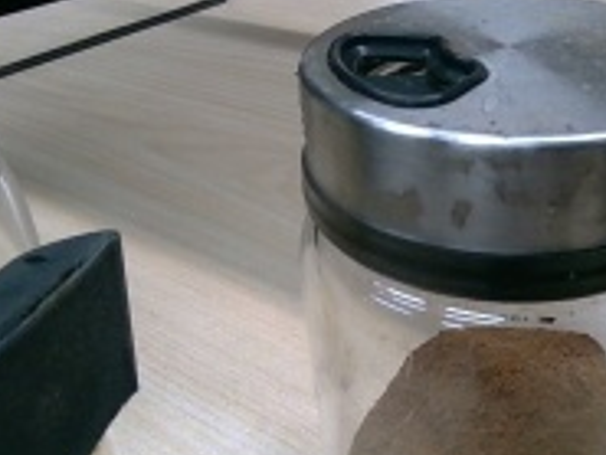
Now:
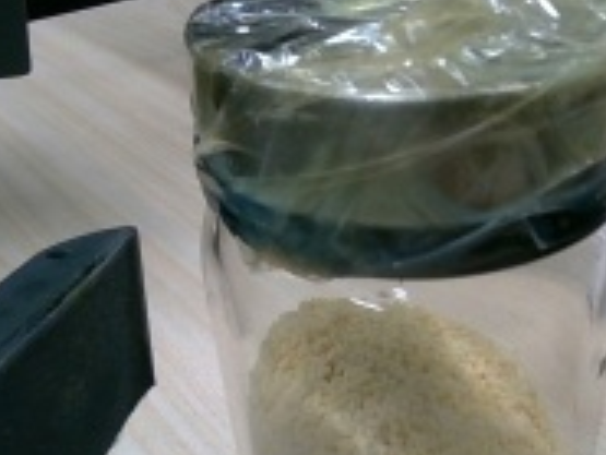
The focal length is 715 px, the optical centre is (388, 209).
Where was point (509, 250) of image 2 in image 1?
out of view
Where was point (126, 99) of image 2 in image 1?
out of view
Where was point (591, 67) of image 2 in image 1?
out of view
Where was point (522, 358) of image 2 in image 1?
out of view
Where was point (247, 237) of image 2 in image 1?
on the gripper
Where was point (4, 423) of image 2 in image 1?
on the gripper
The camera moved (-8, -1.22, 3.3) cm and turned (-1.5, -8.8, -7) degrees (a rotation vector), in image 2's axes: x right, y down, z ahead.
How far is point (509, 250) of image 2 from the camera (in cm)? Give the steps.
Match in image 1: out of view, so can't triangulate
Estimated depth ≈ 7.3 cm
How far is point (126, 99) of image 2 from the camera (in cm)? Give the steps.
Match in image 1: out of view, so can't triangulate
Estimated depth ≈ 33.5 cm
